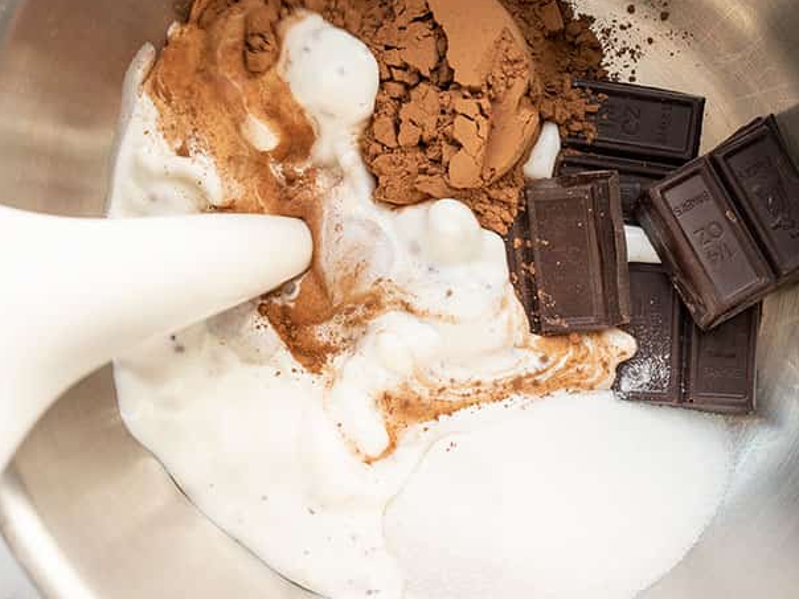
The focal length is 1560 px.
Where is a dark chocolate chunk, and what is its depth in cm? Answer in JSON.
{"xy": [775, 201], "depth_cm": 31.3}
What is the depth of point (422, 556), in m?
0.300
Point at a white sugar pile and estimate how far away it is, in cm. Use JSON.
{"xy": [553, 511], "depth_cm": 30.5}
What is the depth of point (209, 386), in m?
0.296
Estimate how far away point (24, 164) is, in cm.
27.1
